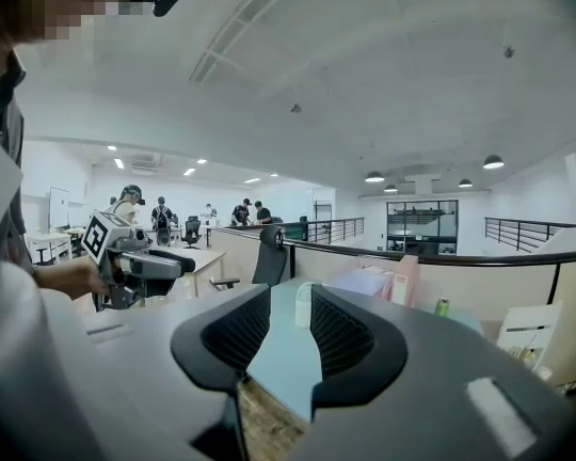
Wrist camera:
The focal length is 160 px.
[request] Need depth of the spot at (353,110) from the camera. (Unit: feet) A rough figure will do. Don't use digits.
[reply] nine feet
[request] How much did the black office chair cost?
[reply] Can't tell from the photo
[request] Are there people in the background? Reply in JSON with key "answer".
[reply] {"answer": "yes"}
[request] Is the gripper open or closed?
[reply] Open
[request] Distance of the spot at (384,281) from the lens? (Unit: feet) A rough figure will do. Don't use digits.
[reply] two feet
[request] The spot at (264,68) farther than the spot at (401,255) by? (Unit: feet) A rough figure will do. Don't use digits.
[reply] three feet
